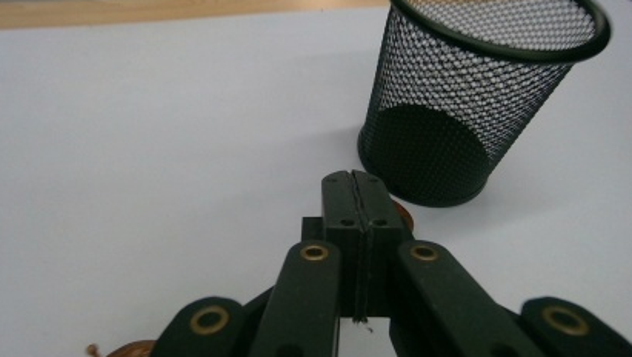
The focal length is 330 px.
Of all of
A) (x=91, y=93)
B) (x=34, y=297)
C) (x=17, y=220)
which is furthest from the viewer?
(x=91, y=93)

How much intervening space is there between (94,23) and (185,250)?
0.731ft

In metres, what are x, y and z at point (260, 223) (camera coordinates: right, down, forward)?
(-0.028, 0.023, 0.168)

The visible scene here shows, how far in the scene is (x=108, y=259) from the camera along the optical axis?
0.495 ft

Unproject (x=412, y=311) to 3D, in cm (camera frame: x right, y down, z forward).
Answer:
(1.8, 2.5, 6.3)

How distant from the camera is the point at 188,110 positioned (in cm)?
21.5

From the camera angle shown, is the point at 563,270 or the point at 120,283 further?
the point at 563,270

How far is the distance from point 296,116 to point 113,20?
0.183 m

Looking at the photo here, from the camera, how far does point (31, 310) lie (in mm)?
135

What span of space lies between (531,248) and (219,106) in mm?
200

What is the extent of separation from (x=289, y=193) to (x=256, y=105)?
7.5 cm

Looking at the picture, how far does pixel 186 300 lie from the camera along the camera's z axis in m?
0.143

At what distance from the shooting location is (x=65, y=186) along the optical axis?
0.172m

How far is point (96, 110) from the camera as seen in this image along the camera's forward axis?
0.207m

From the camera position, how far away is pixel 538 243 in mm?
175

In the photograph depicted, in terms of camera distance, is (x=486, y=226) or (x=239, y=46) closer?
(x=486, y=226)

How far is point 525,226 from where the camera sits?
18.1 cm

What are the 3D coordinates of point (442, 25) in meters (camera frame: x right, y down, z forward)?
(0.044, -0.054, 0.117)

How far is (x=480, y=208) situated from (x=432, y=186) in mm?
34

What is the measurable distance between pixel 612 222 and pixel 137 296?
0.250 metres

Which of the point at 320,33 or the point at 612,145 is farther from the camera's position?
the point at 320,33

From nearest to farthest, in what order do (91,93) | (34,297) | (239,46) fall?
1. (34,297)
2. (91,93)
3. (239,46)

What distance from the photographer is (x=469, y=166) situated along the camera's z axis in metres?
0.163
